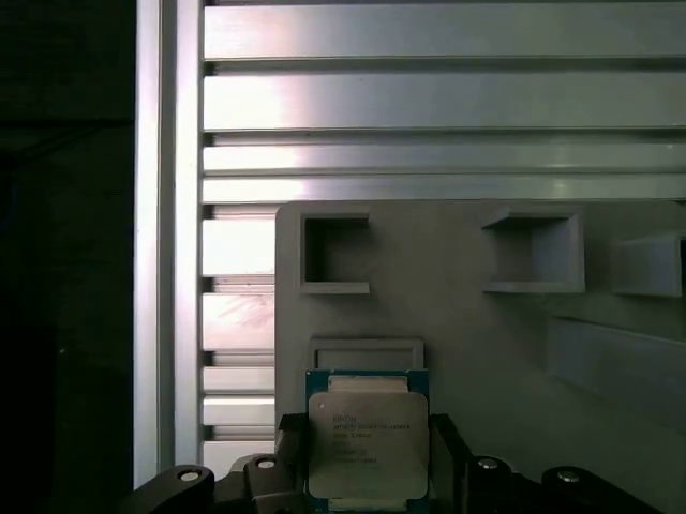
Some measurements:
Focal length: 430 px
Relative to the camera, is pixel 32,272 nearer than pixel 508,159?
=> no
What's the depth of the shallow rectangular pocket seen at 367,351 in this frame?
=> around 8.3 inches
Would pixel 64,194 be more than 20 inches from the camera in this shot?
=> yes
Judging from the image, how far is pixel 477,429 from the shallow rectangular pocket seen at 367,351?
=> around 2.9 inches
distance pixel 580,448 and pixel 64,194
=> around 47.9 inches
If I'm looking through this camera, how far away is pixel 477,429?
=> around 8.6 inches
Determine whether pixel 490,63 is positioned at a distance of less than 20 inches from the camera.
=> yes
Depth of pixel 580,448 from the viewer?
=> around 8.6 inches
